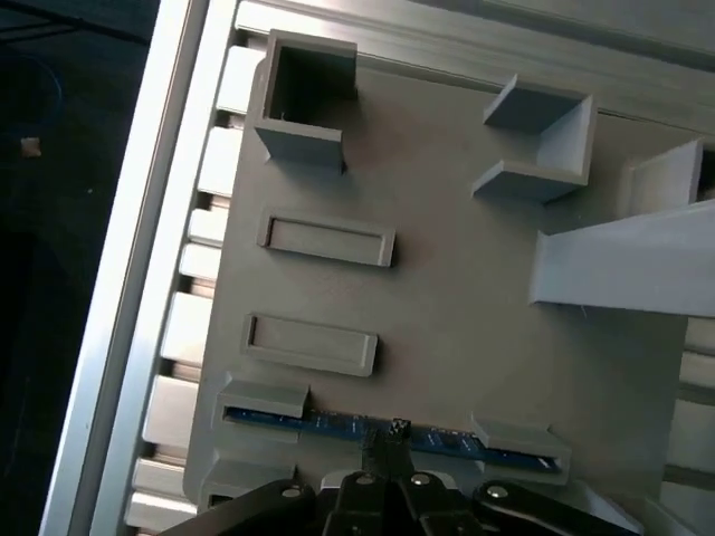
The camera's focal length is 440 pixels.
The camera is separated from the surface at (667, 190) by 0.176 metres.
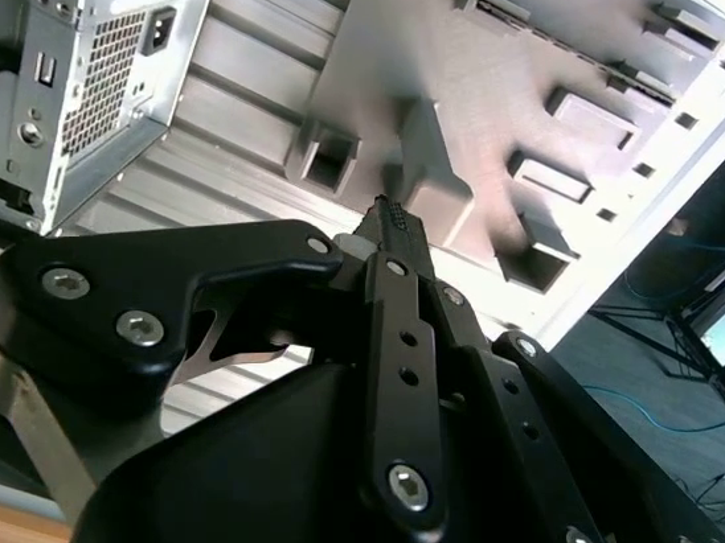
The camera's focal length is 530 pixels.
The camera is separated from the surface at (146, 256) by 0.089 metres.
